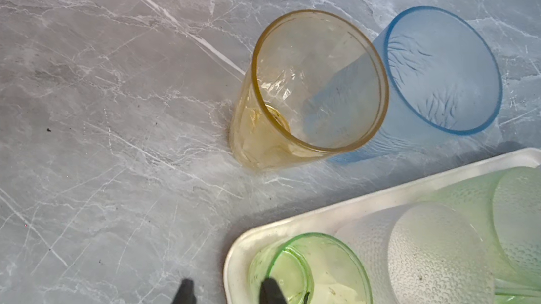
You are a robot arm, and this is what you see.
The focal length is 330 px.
[request] How far in front of the tool tip does the tray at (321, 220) sit along the approach axis, ignoring sideways offset in meters?
[reply] Close to 0.165 m.
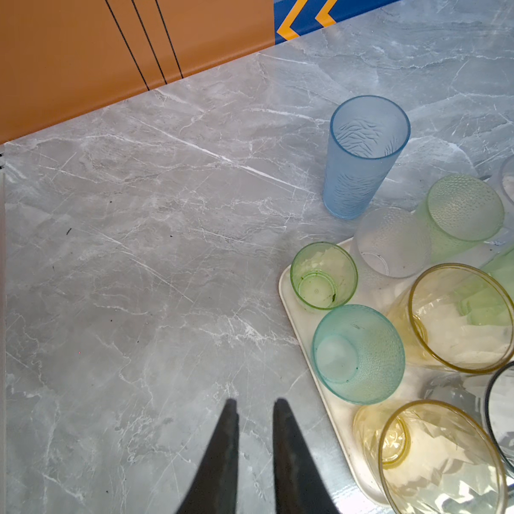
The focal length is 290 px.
[request] How far in front of the tool tip does the tray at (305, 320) sit along the approach axis, ignoring sideways offset in meters?
[reply] Close to 0.239 m.
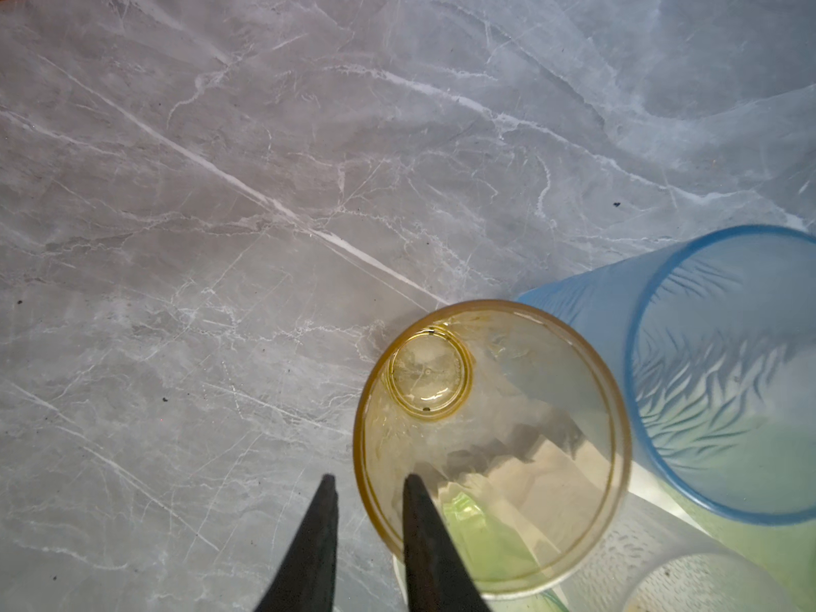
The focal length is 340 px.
[request] How far in front of the tool tip does the dimpled teal tumbler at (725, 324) sit along the approach axis, ignoring sideways offset in meters?
[reply] Close to 0.060 m.
